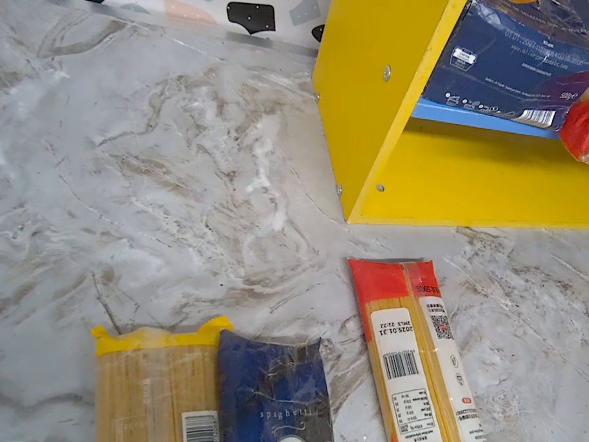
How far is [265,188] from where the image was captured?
445mm

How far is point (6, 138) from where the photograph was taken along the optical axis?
1.371 ft

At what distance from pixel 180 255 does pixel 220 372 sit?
112mm

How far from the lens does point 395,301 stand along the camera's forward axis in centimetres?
37.3

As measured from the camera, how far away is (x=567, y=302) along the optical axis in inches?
17.48

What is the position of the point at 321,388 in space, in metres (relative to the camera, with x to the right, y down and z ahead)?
(0.022, 0.121, 0.322)

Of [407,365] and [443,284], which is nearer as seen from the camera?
[407,365]

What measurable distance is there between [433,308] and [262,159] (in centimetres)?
22.2

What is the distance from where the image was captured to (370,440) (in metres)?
0.32

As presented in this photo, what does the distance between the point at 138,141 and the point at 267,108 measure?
0.446 feet

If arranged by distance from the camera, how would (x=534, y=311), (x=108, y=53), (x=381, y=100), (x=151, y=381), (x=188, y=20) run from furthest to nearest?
(x=188, y=20)
(x=108, y=53)
(x=534, y=311)
(x=381, y=100)
(x=151, y=381)

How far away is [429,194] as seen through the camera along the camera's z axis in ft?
1.57

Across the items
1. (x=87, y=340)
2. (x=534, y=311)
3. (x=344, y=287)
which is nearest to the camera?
(x=87, y=340)

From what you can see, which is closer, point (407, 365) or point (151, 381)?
point (151, 381)

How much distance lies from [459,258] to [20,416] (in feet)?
1.27

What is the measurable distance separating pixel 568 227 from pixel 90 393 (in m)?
0.54

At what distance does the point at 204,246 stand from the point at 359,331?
149 mm

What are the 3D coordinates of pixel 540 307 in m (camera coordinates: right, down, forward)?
(0.273, 0.089, 0.431)

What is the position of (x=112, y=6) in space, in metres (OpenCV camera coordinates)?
(-0.186, -0.210, 0.566)

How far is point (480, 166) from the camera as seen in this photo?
0.53 m

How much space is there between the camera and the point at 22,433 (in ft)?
0.96

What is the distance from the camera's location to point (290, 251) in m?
0.41

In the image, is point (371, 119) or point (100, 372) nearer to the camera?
point (100, 372)
